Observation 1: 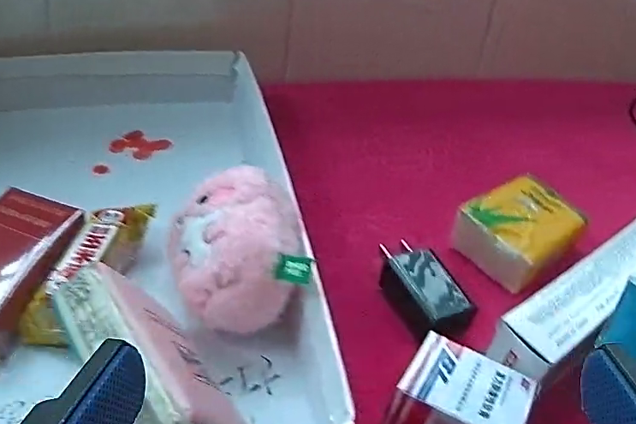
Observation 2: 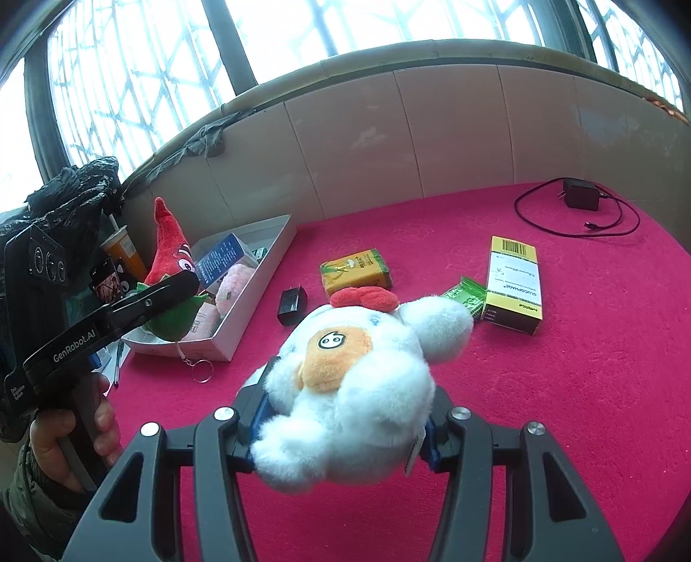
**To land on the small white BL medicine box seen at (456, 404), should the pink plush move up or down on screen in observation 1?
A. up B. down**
B

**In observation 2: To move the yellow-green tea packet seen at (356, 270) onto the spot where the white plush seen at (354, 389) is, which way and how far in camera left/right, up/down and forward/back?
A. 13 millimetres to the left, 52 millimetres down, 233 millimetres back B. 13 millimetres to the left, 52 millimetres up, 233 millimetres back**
A

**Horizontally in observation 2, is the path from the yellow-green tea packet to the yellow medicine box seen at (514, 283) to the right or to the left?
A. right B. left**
A

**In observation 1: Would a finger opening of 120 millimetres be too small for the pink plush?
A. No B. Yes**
A

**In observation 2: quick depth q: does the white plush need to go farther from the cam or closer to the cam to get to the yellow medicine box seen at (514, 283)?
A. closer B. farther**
B

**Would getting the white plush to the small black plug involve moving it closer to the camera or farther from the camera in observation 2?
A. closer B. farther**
B

